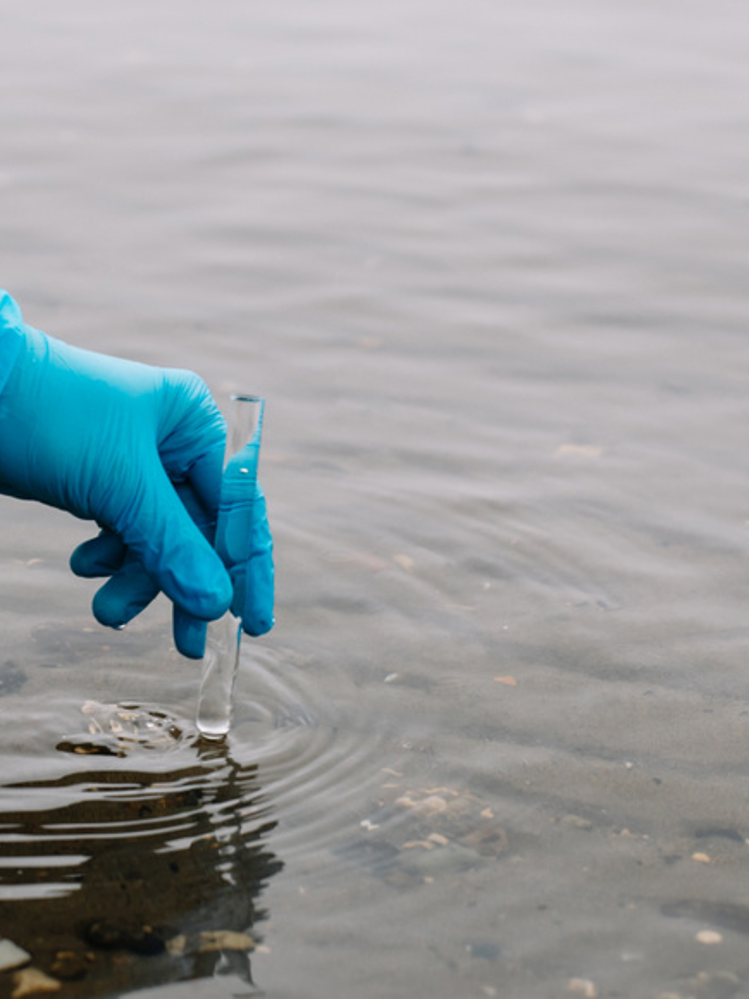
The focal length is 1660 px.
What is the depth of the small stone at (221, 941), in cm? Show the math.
Opposite edges: (193, 944), (255, 942)
Actual span ≈ 8.3 cm
Span in pixels = √((255 − 193)² + (944 − 942)²) = 62 px
Depth = focal length × actual span / span in pixels = 1660 × 8.3 / 62 = 222.2 cm
